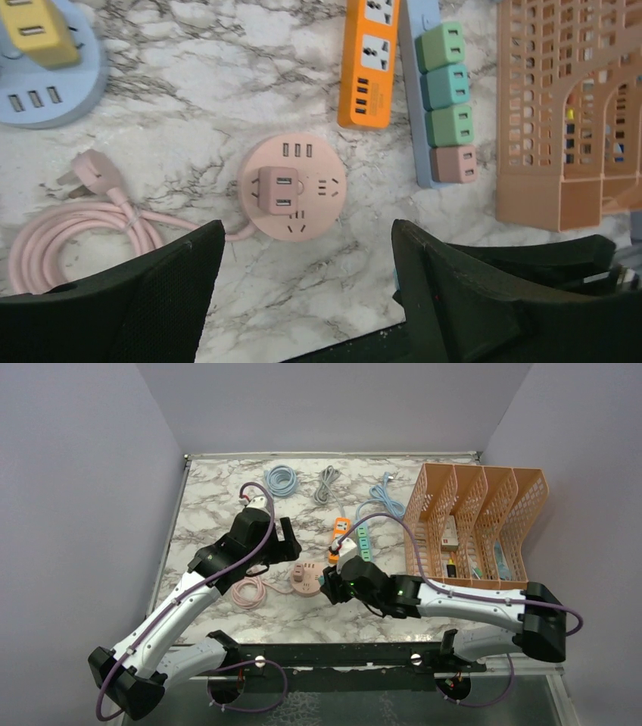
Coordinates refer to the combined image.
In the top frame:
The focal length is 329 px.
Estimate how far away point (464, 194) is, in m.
0.446
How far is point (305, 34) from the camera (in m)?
0.348
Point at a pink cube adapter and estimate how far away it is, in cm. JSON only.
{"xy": [277, 189], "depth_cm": 27.0}
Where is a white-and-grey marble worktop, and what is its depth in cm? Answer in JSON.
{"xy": [189, 90], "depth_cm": 30.9}
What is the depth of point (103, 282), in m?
0.078
